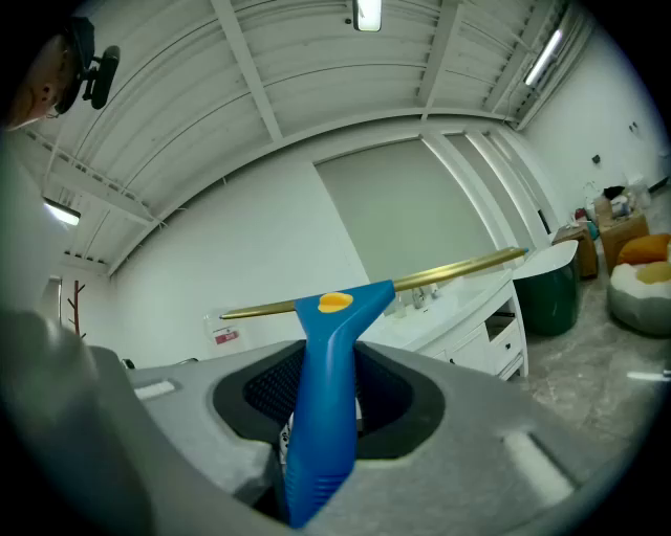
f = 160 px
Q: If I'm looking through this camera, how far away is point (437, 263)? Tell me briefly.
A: About 128.9 cm.
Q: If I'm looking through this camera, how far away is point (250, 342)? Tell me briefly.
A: About 115.7 cm.
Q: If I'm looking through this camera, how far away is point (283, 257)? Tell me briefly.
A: About 124.8 cm.
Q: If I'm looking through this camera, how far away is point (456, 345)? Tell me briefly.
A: About 64.2 cm.
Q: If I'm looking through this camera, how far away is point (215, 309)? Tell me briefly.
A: About 104.3 cm.
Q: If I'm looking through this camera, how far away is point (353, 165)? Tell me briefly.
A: About 151.7 cm.
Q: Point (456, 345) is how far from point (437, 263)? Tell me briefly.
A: About 84.2 cm apart.
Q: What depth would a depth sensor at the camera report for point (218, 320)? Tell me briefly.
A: 100.2 cm, roughly.
